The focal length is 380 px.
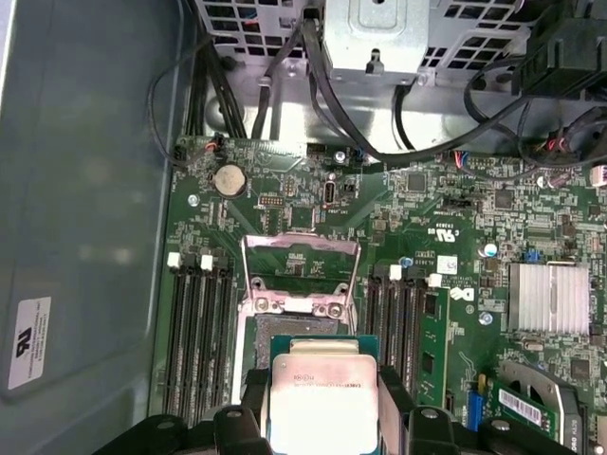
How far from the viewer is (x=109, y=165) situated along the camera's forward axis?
174mm

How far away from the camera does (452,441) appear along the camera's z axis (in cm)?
9.2

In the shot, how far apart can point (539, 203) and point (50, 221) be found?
0.893 feet

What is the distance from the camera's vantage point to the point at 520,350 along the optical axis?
0.238 meters

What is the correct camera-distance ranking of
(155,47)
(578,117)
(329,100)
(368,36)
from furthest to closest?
(578,117)
(155,47)
(329,100)
(368,36)

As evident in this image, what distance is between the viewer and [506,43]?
228mm

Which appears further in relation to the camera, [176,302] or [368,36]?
[176,302]

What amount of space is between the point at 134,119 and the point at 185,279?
10.0 cm

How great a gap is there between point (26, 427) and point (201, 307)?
11.4 centimetres

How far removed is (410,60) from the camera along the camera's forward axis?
0.171 metres

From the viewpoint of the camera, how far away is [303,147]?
0.825ft

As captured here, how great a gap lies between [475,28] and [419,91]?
5.7 cm

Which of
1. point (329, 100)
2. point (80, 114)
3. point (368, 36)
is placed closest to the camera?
point (80, 114)

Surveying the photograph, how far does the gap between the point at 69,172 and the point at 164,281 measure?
4.45 inches

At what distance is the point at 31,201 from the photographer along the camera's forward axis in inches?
4.84

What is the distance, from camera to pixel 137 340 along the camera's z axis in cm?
22.1

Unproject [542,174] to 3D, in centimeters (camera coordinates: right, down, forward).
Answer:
(16.1, -3.8, 24.8)

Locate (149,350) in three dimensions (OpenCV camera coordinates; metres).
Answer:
(-0.096, 0.075, 0.236)

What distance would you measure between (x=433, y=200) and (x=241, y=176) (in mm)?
127

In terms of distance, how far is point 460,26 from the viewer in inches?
8.48

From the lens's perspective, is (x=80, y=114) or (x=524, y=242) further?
(x=524, y=242)

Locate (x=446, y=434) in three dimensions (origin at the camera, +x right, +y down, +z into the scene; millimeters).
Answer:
(37, 52, 95)

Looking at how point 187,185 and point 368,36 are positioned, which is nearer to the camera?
point 368,36
